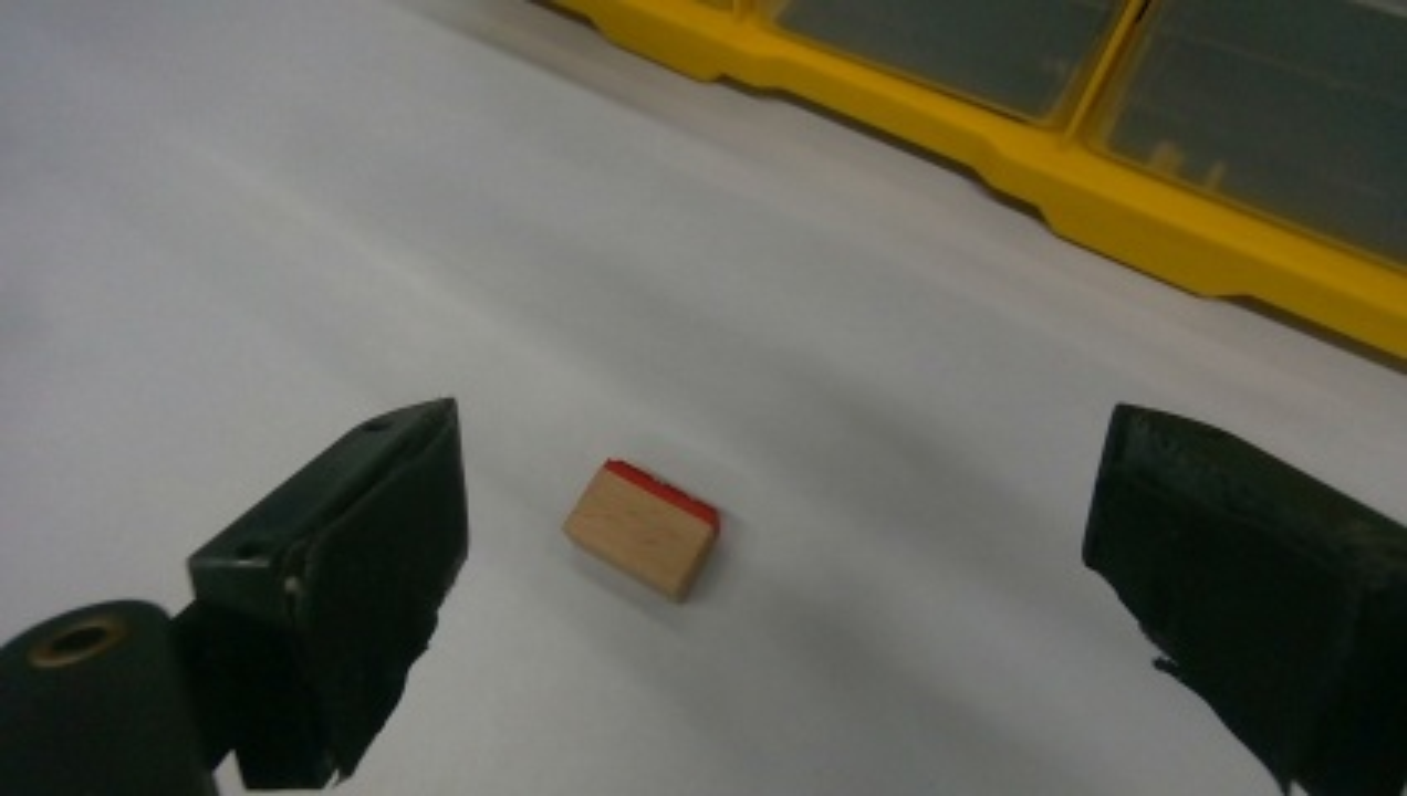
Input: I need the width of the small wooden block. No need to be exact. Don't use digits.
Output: Twenty-four millimetres.
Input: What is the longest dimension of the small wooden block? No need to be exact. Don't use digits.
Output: Thirty-six millimetres.
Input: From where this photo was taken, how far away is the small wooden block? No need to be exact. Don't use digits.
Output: One hundred eighty-nine millimetres.
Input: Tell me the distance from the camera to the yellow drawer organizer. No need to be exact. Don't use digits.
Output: One hundred ninety-seven millimetres.
